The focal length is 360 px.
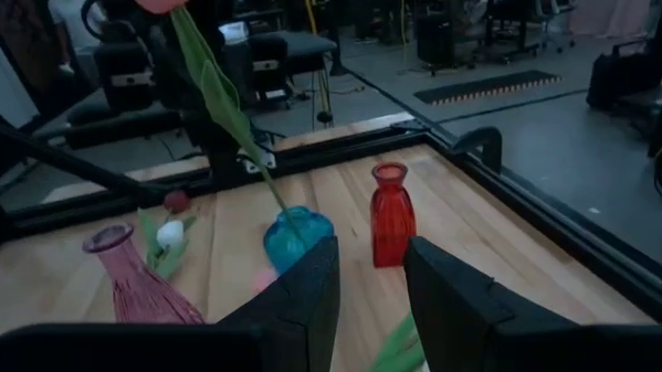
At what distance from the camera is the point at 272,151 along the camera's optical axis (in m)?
0.656

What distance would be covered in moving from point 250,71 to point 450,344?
376 mm

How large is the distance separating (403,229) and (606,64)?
2997 millimetres

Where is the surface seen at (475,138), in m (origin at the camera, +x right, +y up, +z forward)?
(0.233, 0.076, 0.568)

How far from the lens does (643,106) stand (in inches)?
91.61

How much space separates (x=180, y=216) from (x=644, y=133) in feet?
9.058

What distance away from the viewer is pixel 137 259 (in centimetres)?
28.1

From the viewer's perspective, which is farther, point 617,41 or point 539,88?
point 617,41

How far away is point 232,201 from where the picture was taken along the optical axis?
580 mm

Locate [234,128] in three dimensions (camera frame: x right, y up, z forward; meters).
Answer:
(-0.063, 0.038, 0.238)

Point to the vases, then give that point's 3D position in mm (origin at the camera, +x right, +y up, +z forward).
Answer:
(393, 227), at (68, -45, 384)

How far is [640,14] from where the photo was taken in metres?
3.947

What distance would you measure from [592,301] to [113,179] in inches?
25.48

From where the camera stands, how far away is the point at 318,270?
0.259 feet

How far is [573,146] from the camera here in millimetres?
2255

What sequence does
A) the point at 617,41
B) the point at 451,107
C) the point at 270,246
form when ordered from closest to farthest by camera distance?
the point at 270,246
the point at 451,107
the point at 617,41

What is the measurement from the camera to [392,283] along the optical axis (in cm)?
37.8

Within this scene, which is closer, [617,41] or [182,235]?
[182,235]
